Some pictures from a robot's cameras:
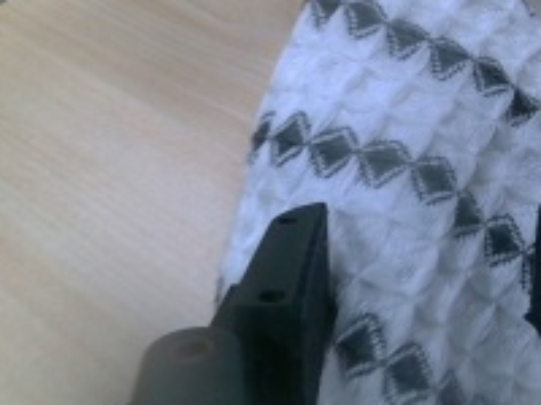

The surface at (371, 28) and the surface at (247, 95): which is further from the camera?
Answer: The surface at (247, 95)
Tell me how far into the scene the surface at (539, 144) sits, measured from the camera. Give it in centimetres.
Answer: Around 13.0cm
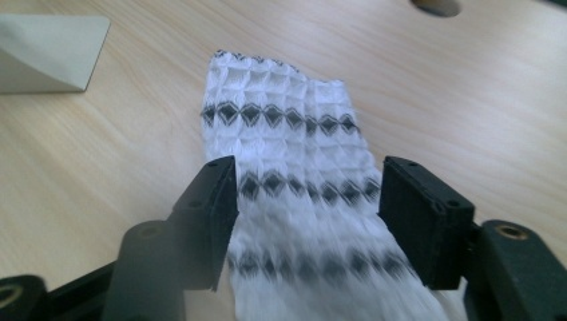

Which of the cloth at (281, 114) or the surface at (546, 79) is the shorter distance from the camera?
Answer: The cloth at (281, 114)
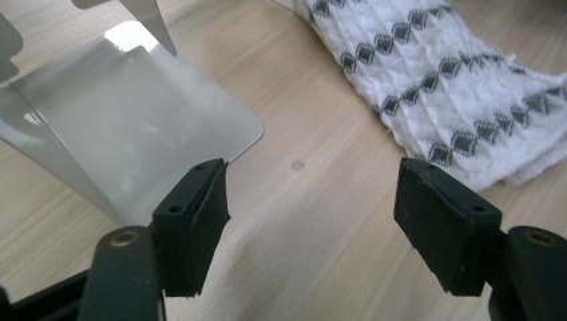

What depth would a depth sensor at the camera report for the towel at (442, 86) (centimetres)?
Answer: Around 14.5cm
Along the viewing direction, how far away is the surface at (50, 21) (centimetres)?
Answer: Around 20.4cm
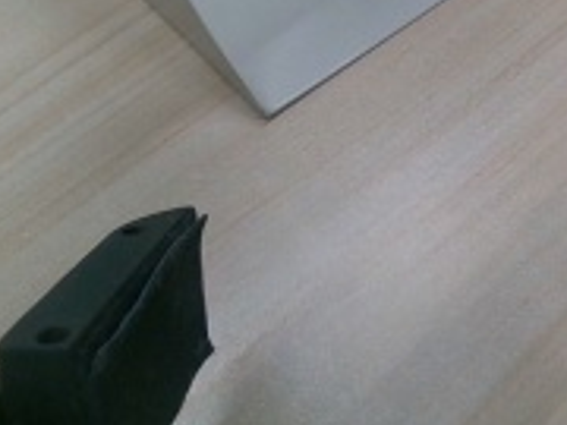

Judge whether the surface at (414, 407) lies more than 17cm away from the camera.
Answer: No
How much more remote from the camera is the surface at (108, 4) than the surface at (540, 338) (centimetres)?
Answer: Around 4.5cm
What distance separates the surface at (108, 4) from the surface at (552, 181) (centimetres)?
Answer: Around 11.1cm
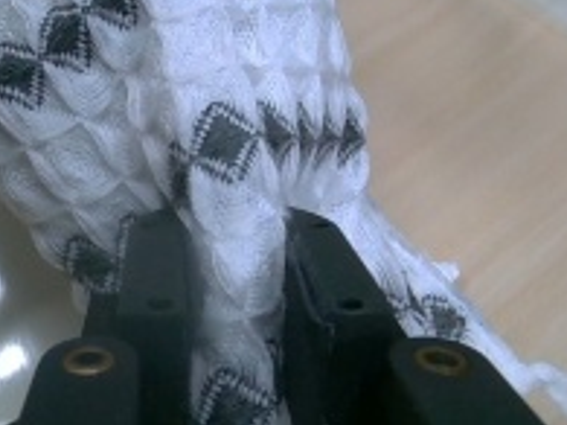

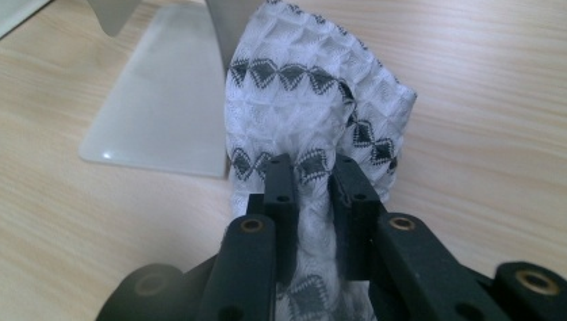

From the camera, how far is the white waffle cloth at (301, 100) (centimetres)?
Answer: Around 9.2cm
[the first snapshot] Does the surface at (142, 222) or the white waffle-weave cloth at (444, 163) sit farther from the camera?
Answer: The surface at (142, 222)
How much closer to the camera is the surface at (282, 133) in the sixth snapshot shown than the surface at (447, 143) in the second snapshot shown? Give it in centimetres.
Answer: 9.6cm
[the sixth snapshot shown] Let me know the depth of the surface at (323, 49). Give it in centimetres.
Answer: Around 9.7cm
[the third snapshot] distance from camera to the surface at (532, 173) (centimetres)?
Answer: Around 14.3cm
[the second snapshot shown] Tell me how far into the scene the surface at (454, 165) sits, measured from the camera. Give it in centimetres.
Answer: Around 18.1cm
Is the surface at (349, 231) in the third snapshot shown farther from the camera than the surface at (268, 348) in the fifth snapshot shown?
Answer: Yes
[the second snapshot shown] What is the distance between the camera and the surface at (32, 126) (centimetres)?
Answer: Around 17.4cm
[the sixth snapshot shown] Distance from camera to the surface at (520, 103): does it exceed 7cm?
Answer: Yes
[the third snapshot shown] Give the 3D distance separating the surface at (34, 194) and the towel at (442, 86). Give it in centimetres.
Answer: Around 20.9cm
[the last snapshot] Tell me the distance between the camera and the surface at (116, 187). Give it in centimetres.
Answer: Around 14.6cm
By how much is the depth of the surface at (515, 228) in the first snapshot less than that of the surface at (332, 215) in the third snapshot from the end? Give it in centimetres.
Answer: 2.4cm
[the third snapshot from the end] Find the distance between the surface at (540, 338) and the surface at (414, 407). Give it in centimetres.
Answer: Around 2.7cm
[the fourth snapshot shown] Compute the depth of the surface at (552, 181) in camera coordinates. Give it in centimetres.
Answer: Around 13.8cm
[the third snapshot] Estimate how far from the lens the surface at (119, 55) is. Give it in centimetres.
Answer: Around 18.9cm
